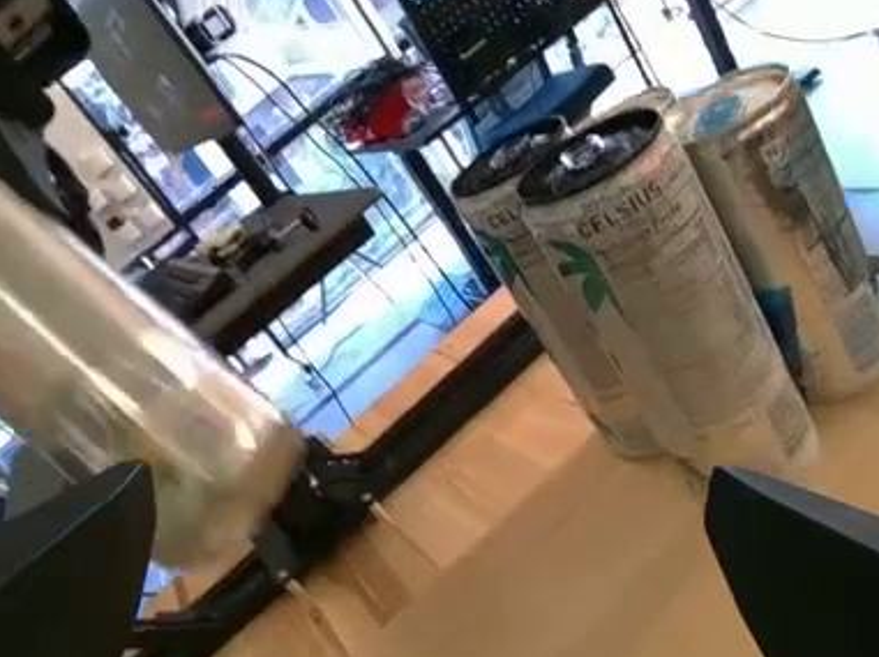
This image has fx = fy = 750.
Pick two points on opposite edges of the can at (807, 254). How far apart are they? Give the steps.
Physical size ≈ 13.7 cm
Edges: (722, 78), (871, 385)
Size in pixels = √((871 - 722)² + (385 - 78)²) = 341 px
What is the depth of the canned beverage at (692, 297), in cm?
25.2
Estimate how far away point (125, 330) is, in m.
0.22
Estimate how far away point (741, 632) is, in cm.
26.3
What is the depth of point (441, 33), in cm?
226.9
